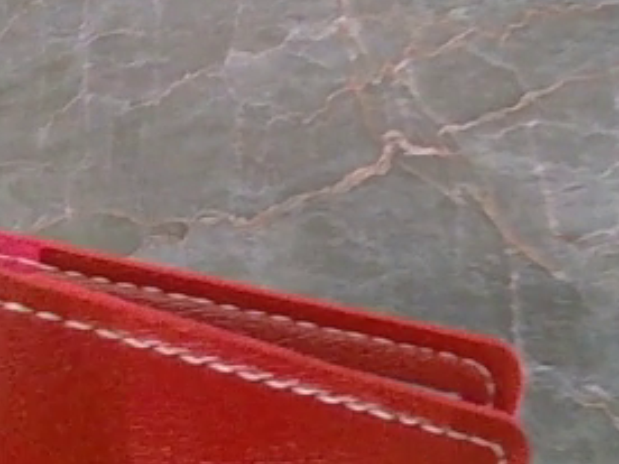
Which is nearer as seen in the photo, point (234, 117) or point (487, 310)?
point (487, 310)

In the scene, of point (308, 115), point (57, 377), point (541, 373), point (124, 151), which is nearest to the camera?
point (57, 377)

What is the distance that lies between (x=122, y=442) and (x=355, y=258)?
4.02 inches

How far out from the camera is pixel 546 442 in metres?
0.169

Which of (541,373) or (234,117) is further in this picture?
(234,117)

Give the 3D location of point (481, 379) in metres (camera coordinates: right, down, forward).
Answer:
(0.022, 0.019, 0.111)

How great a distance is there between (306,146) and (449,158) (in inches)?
1.30

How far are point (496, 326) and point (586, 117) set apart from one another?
0.144 feet

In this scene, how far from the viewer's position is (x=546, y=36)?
0.569 feet

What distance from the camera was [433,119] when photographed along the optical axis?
183mm

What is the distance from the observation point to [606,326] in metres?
0.166

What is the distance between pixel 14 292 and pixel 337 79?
115 millimetres

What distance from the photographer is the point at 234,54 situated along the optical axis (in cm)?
20.5

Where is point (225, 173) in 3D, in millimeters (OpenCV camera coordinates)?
(-20, -13, 204)

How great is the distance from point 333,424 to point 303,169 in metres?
0.108

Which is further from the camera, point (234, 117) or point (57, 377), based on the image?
point (234, 117)

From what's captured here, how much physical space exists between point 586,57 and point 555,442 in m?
0.074

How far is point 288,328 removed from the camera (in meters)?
0.110

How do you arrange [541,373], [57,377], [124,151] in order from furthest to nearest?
[124,151] → [541,373] → [57,377]

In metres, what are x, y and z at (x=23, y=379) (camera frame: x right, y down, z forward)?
(-0.030, 0.016, 0.092)

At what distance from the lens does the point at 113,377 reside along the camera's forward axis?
92 millimetres

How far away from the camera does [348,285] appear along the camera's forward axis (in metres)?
0.190

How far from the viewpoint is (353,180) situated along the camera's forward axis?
19.0 centimetres
